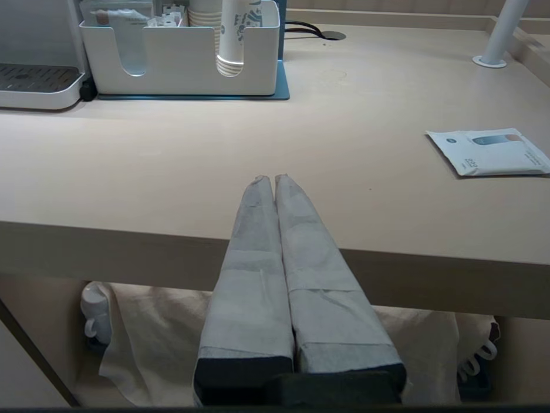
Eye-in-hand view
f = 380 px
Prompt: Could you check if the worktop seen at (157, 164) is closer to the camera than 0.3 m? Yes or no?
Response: no

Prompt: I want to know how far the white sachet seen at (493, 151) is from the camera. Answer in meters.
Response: Its depth is about 0.515 m.

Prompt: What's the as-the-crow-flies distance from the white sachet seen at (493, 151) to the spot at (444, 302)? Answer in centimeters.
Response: Estimated: 21.4 cm.

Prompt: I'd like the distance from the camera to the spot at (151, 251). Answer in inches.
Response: Estimated at 15.5 in.

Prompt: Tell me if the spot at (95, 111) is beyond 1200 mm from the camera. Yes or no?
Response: no

